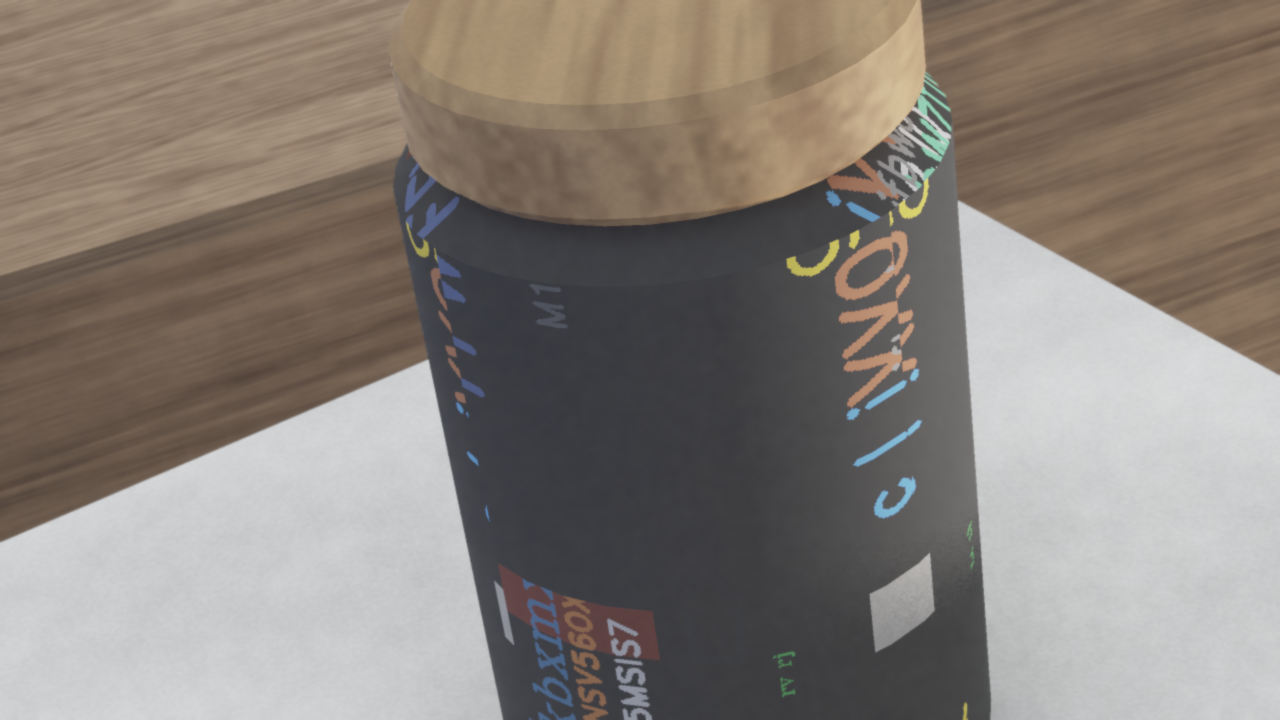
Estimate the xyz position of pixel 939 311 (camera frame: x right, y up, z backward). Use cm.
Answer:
(3.6, 0.6, -28.9)

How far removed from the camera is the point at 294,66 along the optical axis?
3.655 meters

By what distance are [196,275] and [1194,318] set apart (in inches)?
17.08

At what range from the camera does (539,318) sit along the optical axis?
0.895ft

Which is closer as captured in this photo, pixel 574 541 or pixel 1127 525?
pixel 574 541

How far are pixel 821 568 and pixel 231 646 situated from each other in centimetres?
12.8

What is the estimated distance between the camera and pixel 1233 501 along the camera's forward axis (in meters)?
0.380

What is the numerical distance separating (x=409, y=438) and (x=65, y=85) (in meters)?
3.413

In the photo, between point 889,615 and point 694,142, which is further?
point 889,615

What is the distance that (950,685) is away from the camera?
0.314 metres

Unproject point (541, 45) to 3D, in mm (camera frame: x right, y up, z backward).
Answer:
(-11, 36, -275)

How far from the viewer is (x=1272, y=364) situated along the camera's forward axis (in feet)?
3.471

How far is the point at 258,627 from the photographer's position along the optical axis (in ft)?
1.263

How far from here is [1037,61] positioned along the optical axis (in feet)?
3.067

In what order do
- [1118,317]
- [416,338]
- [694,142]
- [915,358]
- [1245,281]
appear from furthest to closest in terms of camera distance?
[1245,281], [416,338], [1118,317], [915,358], [694,142]

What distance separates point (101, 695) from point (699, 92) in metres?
0.167

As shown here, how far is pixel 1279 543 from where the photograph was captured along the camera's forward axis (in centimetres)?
36.9
